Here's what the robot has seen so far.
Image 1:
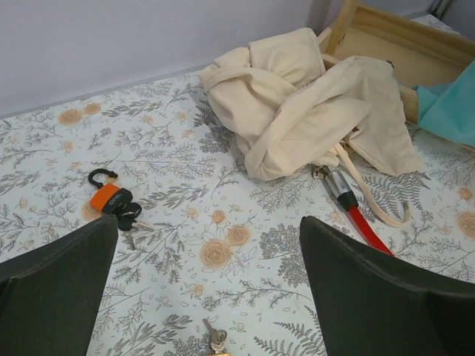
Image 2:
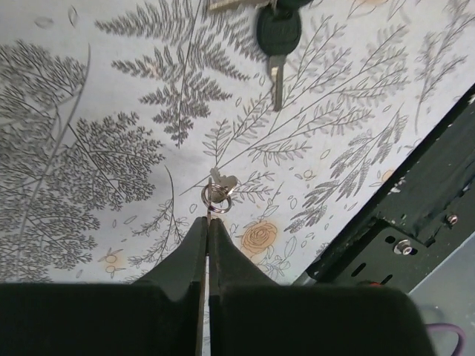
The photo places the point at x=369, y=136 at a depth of 215mm.
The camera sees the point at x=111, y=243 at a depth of 195mm.
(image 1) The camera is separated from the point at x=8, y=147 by 490mm.
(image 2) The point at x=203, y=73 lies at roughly 162mm from the camera.
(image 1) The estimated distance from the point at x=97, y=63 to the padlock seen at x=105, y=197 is 269mm.
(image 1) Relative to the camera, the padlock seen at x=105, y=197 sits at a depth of 425mm.
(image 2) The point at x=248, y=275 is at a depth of 81mm.
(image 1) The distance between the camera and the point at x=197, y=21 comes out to 575mm.
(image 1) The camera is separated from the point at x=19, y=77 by 503mm.
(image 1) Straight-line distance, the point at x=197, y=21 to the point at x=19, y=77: 320mm.
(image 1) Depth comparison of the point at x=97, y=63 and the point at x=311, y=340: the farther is the point at x=97, y=63.
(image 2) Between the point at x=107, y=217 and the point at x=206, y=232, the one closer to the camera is the point at x=206, y=232.
